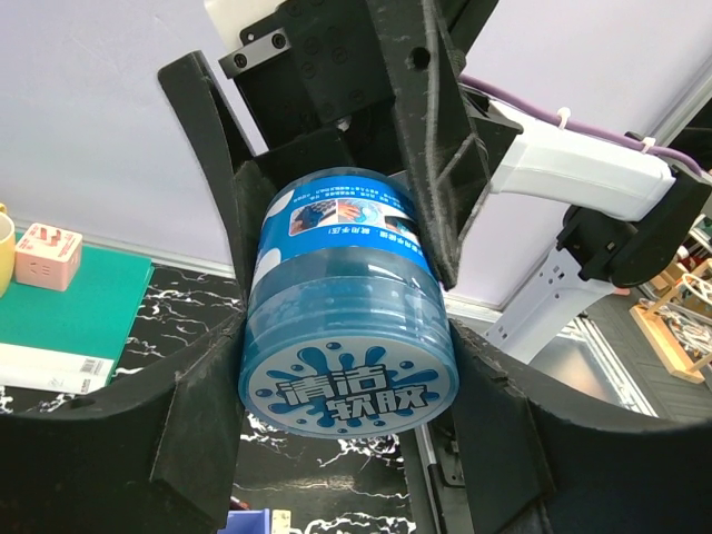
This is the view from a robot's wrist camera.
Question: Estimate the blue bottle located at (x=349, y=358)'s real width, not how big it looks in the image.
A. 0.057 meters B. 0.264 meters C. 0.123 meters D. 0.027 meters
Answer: A

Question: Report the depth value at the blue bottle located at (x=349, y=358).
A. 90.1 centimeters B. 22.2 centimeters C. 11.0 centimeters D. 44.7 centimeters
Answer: C

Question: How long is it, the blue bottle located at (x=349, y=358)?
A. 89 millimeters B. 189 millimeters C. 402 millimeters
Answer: A

